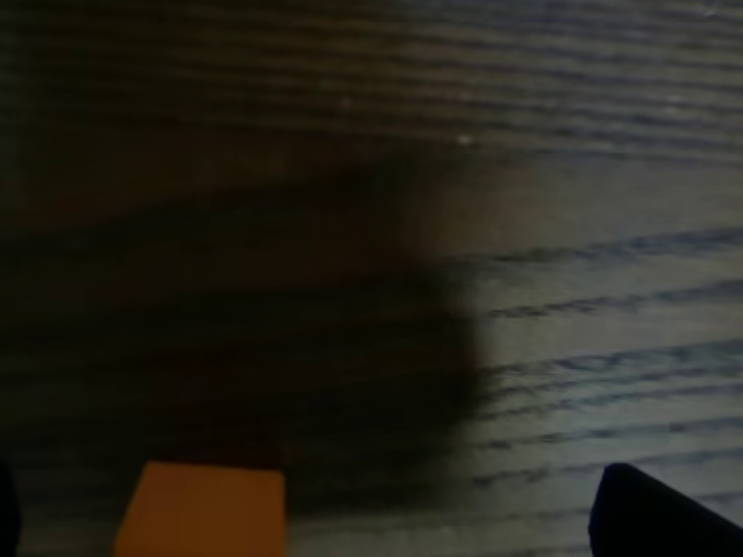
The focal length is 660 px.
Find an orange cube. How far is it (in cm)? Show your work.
Pixel: (203, 531)
Edge pixels: (117, 543), (284, 543)
Apparent span = 284 - 117 = 167 px
Physical span ≈ 2.5 cm
Depth = focal length * physical span / apparent span = 660 * 2.5 / 167 = 9.9 cm
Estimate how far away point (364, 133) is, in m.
0.113
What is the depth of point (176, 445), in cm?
12.2
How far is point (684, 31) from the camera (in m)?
0.112
